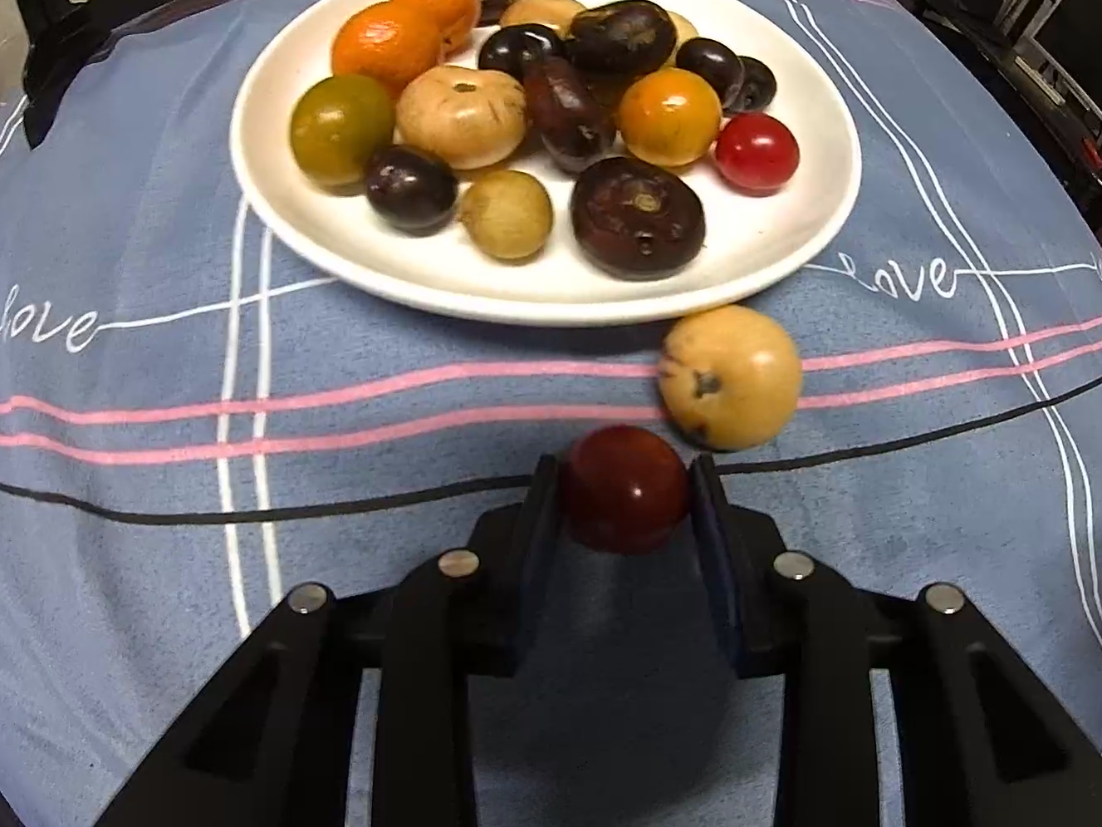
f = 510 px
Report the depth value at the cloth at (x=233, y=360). 12.7 cm
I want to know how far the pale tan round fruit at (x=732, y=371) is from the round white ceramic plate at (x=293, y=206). 13.6 cm
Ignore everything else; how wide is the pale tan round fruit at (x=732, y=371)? 3.8 cm
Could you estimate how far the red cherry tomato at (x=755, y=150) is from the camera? 17.5 cm
